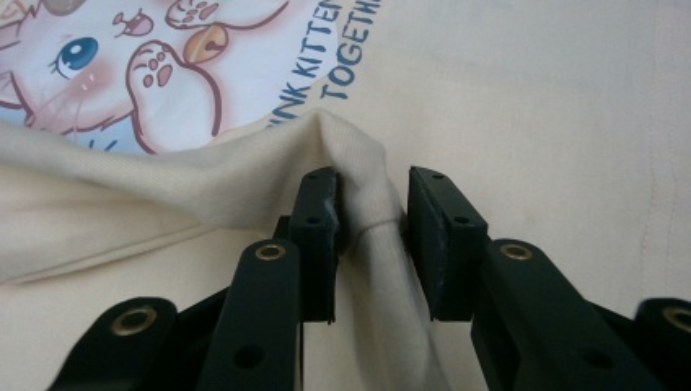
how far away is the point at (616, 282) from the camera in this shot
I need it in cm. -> 11.0 cm
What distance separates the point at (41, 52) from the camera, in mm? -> 176 mm
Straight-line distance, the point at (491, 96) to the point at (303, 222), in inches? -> 4.0 in
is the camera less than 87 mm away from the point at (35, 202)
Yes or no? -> no
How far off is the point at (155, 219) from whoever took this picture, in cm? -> 11.6 cm
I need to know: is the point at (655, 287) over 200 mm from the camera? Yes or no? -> no
